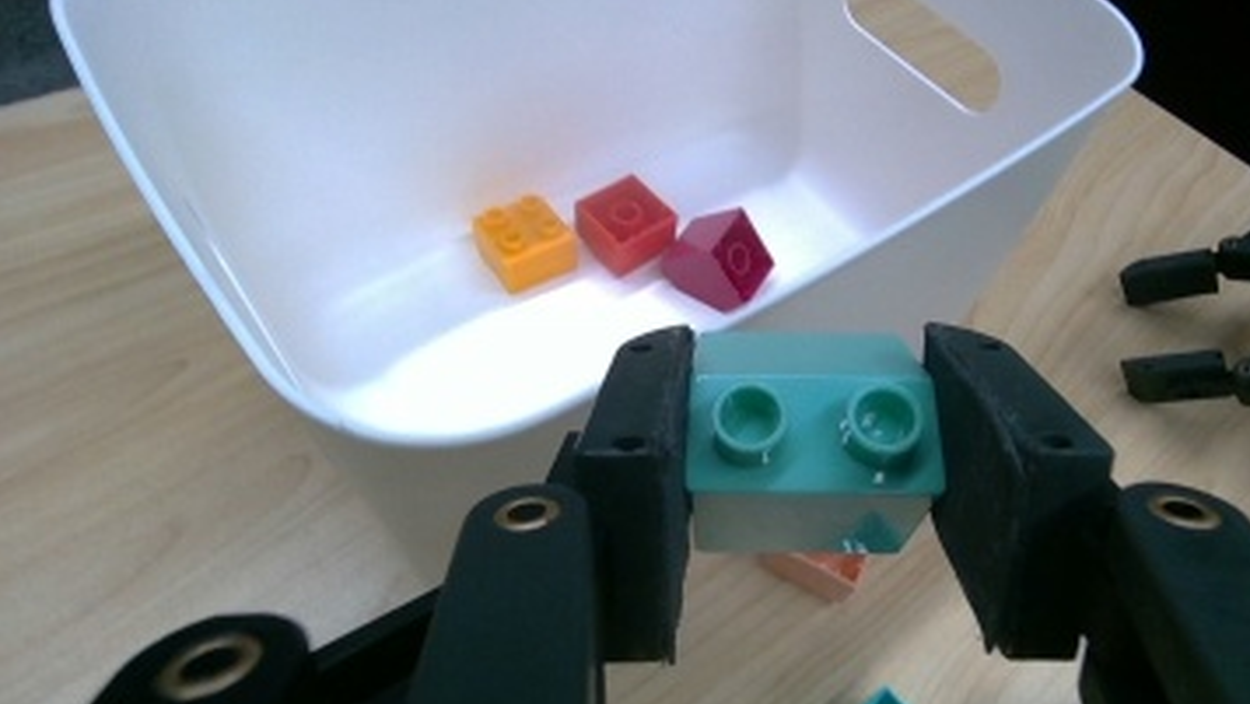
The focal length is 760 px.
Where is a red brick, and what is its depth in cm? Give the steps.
Pixel: (625, 225)
Opposite edges: (586, 248), (664, 201)
Size in pixels = √((664 - 586)² + (248 - 201)²) = 91 px
True size ≈ 3.9 cm
Depth = focal length · true size / size in pixels = 760 · 3.9 / 91 = 32.6 cm
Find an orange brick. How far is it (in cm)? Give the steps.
Pixel: (526, 239)
Opposite edges: (487, 261), (562, 223)
Size in pixels = √((562 - 487)² + (261 - 223)²) = 84 px
True size ≈ 3.4 cm
Depth = focal length · true size / size in pixels = 760 · 3.4 / 84 = 30.8 cm
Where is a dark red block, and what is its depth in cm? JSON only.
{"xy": [723, 253], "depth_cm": 31.2}
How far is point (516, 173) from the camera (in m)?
0.33
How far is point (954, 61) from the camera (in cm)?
47.4
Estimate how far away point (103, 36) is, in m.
0.18
